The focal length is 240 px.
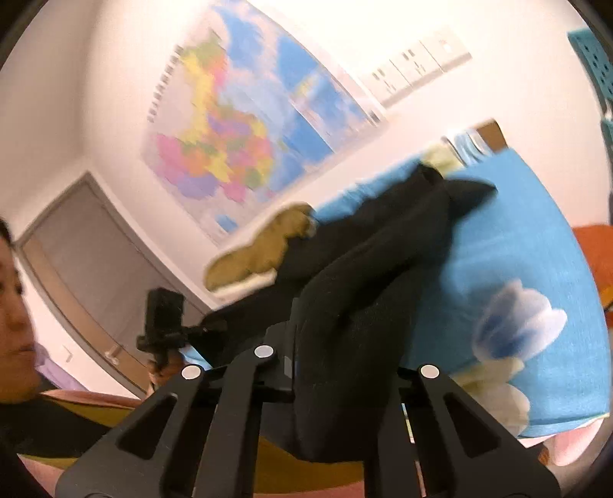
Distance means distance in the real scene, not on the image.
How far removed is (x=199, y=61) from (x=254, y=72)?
0.215 meters

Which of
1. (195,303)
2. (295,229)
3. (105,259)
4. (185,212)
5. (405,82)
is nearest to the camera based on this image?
(405,82)

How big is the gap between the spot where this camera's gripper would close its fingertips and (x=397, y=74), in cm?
50.0

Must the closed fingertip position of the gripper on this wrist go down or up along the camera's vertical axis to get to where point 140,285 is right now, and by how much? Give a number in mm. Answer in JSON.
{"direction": "down", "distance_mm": 232}

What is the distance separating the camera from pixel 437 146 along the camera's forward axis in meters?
0.435

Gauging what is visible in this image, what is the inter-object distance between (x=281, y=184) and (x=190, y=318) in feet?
4.655

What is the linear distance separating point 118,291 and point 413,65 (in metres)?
1.924

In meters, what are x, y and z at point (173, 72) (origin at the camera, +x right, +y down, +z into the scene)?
(-0.447, -0.591, 0.538)

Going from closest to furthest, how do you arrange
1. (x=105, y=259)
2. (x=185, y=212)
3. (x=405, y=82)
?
(x=405, y=82), (x=185, y=212), (x=105, y=259)

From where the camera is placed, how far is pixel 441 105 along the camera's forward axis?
14.57 inches

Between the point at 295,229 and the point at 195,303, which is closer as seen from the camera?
the point at 295,229

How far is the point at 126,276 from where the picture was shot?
133.0 cm

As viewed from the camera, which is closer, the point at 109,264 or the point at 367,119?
the point at 367,119

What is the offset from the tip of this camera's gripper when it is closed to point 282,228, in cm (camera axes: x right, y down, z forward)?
(-6.8, -9.1, 52.1)

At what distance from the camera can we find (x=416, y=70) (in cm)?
34.2

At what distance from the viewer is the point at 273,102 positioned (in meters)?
0.526

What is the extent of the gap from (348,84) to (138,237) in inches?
66.07

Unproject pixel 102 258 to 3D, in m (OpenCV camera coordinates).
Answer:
(-1.445, 0.073, 1.213)

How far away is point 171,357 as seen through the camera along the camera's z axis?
29.5cm

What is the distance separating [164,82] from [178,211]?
2.093ft

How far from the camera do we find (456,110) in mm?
361

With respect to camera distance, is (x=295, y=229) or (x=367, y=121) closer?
(x=367, y=121)

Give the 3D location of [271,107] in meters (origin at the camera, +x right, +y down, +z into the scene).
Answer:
(-0.090, -0.369, 0.539)

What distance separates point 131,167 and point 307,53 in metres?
1.134

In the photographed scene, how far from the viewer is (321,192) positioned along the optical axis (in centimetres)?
66.4

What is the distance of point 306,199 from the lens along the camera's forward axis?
703 millimetres

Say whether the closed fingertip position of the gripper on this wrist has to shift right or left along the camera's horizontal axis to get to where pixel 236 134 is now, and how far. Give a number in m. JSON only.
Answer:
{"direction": "left", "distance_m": 0.214}
